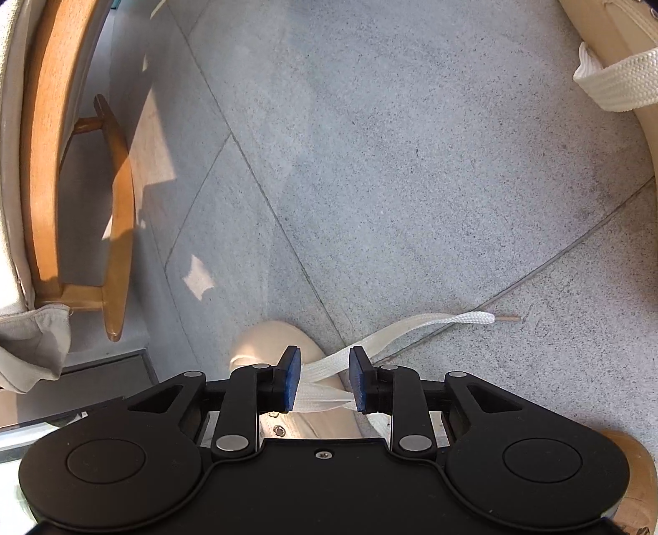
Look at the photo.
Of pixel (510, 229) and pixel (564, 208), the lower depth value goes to pixel (564, 208).
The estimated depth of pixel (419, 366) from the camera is 21.0 centimeters.
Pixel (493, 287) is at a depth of 17.1 centimeters.
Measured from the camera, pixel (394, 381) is 8.9 centimeters away.
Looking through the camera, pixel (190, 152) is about 39.8 centimeters away.
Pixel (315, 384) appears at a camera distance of 24.5 centimeters.
